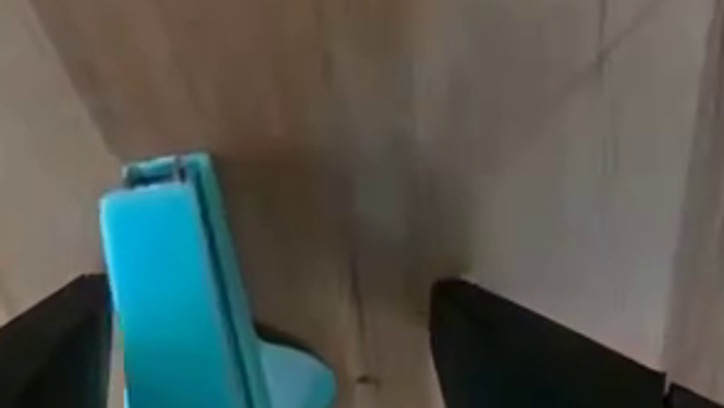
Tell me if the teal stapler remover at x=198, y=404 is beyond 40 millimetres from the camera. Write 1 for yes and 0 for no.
1
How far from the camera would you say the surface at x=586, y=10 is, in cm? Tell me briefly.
The camera is separated from the surface at x=586, y=10 by 9.2 centimetres.
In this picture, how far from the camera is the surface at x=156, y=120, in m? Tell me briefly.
From the lens, the surface at x=156, y=120 is about 0.091 metres away.
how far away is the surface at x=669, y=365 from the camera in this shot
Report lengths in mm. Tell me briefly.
From the lens, the surface at x=669, y=365 is about 123 millimetres away.
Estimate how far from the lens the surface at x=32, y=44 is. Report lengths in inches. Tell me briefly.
In camera coordinates, the surface at x=32, y=44 has a depth of 3.3 inches.
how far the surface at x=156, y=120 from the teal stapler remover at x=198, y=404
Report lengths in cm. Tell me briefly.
Straight-line distance, the surface at x=156, y=120 to the teal stapler remover at x=198, y=404: 3.3 centimetres.
